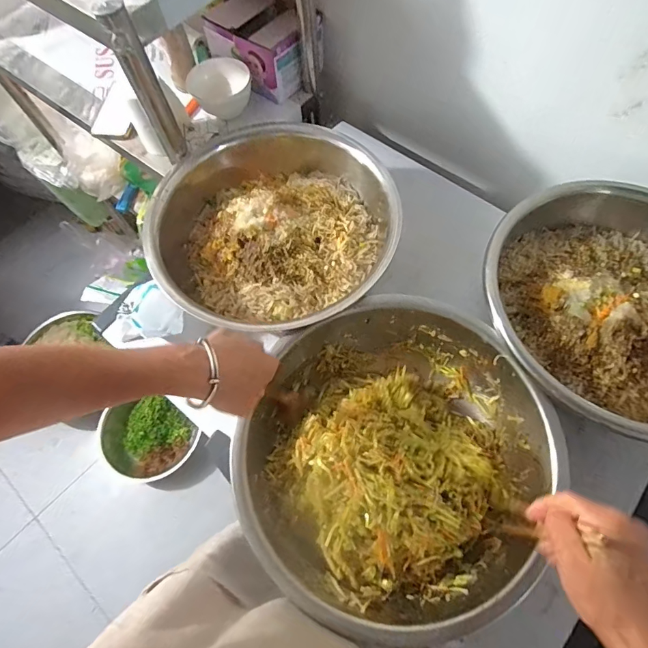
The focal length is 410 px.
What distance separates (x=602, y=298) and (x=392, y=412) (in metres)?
0.340

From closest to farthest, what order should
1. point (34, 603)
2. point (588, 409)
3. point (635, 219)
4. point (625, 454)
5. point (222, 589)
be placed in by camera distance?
1. point (222, 589)
2. point (588, 409)
3. point (625, 454)
4. point (635, 219)
5. point (34, 603)

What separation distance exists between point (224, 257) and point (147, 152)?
0.358m

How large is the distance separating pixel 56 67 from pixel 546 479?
1.273m

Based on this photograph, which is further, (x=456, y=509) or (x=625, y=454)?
(x=625, y=454)

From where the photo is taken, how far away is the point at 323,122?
36.32 inches

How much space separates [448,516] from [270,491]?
222 mm

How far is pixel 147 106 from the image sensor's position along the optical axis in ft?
2.006

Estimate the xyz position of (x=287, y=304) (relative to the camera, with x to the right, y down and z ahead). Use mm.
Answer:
(-55, -30, 640)

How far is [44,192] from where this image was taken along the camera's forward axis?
191.2 cm

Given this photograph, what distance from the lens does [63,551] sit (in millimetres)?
1418

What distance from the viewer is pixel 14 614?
4.456ft

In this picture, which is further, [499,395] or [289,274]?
[289,274]

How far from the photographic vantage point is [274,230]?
0.651 metres

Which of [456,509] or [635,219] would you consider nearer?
[456,509]

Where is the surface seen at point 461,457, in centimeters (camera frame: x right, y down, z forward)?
(17.6, 17.0, 51.3)

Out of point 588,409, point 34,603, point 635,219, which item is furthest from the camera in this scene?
point 34,603

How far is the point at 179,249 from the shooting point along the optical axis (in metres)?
0.708

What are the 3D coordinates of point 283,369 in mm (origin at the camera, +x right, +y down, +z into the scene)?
(-56, 63, 567)

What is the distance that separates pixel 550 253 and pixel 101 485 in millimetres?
1585

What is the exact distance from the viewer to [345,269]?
25.97 inches

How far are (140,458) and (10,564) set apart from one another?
1.669 ft

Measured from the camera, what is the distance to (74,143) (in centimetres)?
123.8
